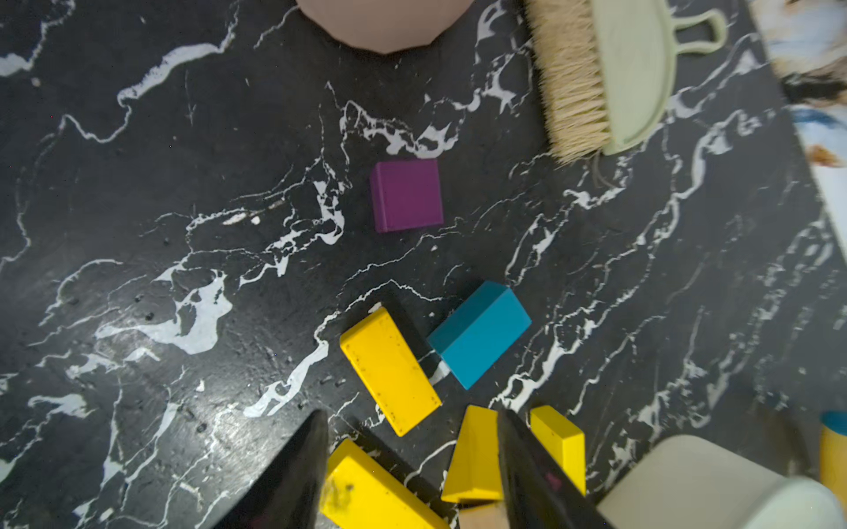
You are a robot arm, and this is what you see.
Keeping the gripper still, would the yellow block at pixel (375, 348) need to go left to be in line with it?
No
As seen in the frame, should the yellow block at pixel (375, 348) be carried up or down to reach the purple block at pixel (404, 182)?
up
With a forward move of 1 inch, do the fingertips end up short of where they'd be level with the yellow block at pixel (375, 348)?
Yes
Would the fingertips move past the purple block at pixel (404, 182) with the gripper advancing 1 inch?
No
